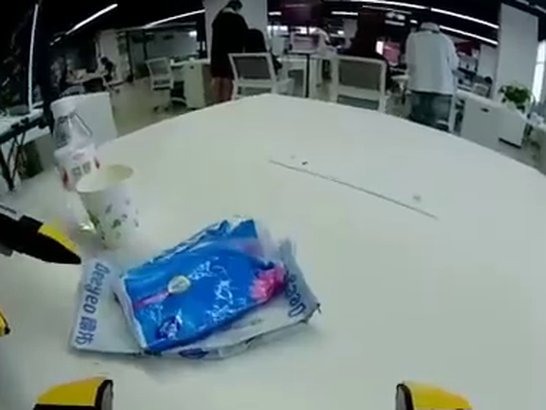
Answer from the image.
> Based on this photo, what's the distance between the point at (297, 122) and the point at (175, 201), in cm?
46.9 centimetres
> What's the as-the-crow-flies distance from the point at (346, 265) to the point at (240, 306), in cm?
12.5 centimetres
> how far away is the point at (240, 306) from the camera in this shot
Measure in cm.
23.0 centimetres
